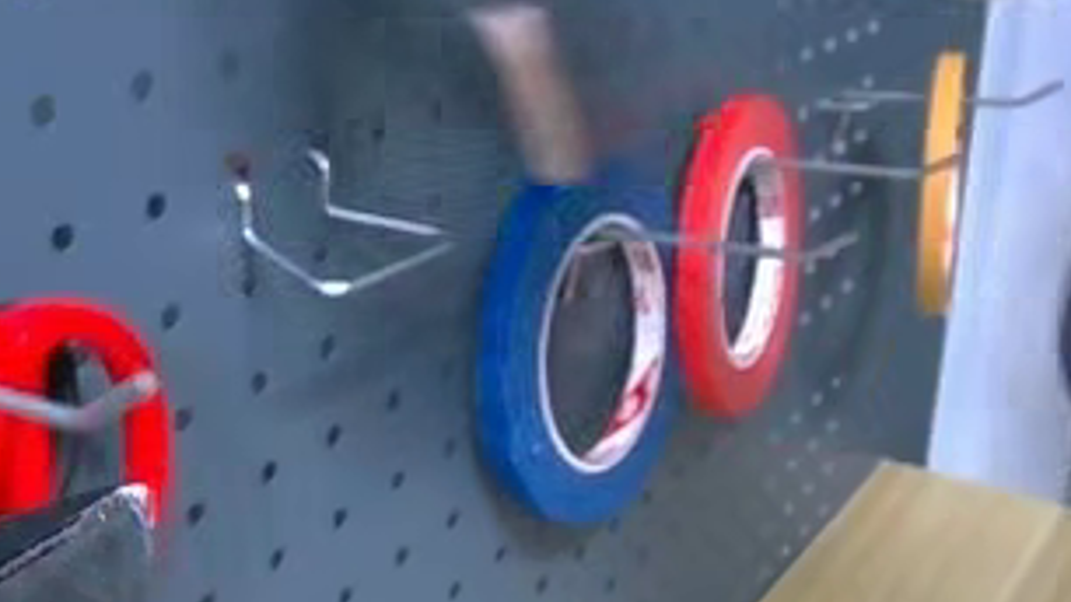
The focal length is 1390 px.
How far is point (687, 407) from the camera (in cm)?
51.5
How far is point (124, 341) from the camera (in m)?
0.232
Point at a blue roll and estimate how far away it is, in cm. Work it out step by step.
Position in the image: (579, 488)
Edges: (575, 187), (575, 523)
Apparent size = 523 - 187 = 336 px
True size ≈ 10.3 cm
Depth = focal length * true size / apparent size = 1390 * 10.3 / 336 = 42.6 cm
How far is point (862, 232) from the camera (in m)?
0.631
